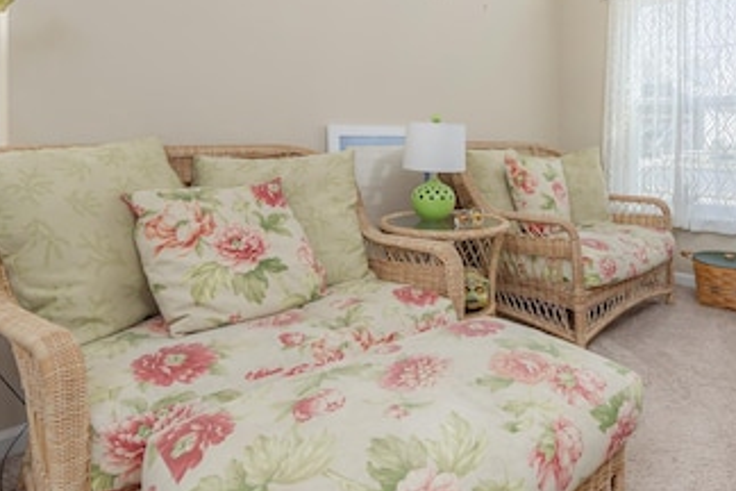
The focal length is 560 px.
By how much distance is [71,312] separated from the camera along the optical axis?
1.57m

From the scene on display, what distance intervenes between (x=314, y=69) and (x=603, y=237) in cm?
159

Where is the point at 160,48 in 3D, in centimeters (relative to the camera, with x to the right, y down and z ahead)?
(-70, -71, 214)

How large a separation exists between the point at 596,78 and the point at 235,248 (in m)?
2.92

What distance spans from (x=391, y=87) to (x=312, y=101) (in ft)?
1.58

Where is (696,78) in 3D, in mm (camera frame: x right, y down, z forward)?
(1993, -1012, 2963)

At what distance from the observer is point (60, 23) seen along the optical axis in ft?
6.41

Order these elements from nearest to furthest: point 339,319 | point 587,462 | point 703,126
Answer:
point 587,462
point 339,319
point 703,126

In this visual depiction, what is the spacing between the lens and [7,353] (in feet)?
6.53

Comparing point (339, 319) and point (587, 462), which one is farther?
point (339, 319)

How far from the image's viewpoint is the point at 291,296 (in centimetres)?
173

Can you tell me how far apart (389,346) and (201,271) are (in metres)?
0.54

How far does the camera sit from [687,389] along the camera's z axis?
1.98 m

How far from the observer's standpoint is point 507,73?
3.41 metres

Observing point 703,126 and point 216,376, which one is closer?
point 216,376

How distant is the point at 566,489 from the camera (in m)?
1.01

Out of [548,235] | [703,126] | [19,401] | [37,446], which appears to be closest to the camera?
[37,446]

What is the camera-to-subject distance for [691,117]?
119 inches

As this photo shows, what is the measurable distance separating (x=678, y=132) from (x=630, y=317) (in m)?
1.23

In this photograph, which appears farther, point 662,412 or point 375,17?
point 375,17

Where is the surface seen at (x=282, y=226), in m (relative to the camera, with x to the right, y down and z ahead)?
(-0.23, -0.07, 1.81)

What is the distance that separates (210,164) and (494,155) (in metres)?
1.44

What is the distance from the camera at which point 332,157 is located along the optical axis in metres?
2.14
